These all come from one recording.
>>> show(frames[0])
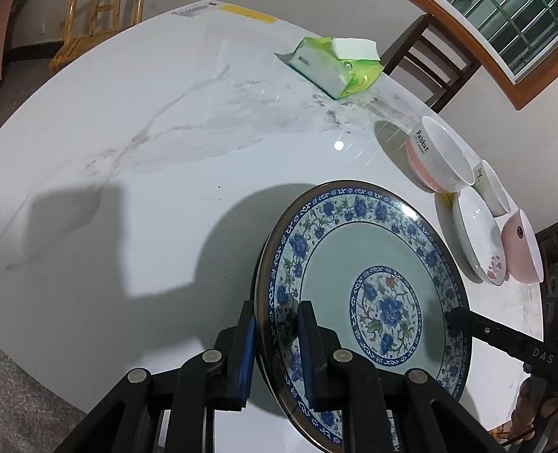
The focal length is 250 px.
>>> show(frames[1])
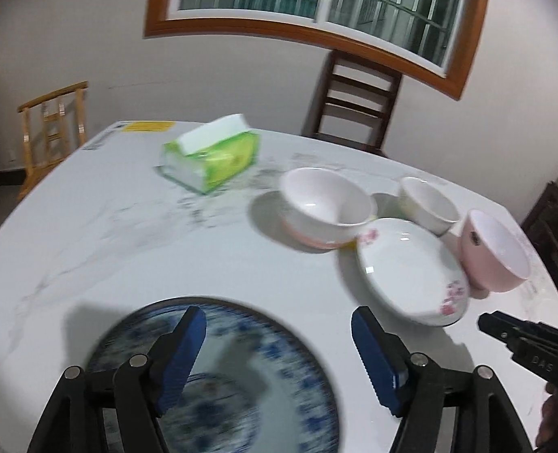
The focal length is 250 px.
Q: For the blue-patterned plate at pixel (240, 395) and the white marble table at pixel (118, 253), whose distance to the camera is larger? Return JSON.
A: {"value": "white marble table"}
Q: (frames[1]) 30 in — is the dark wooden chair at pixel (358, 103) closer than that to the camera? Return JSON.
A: {"value": false}
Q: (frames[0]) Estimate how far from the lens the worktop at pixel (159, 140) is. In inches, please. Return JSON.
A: {"value_in": 7.5}
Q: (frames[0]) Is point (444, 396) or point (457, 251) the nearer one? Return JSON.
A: {"value": "point (444, 396)"}
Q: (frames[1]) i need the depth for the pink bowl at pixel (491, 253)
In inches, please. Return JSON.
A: {"value_in": 9.5}
